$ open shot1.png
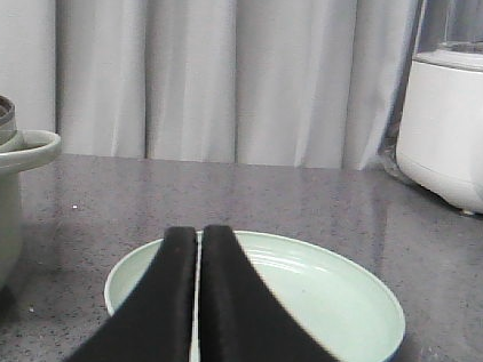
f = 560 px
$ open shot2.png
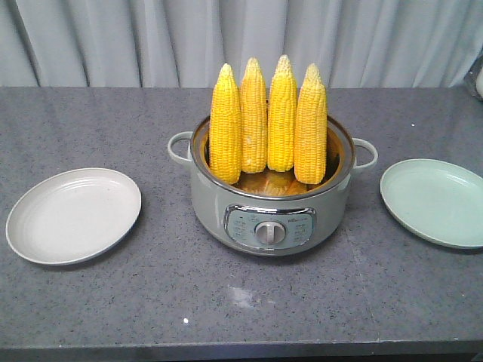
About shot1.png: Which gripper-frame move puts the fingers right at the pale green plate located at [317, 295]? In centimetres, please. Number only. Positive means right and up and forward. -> (8.9, -19.7, 24.5)
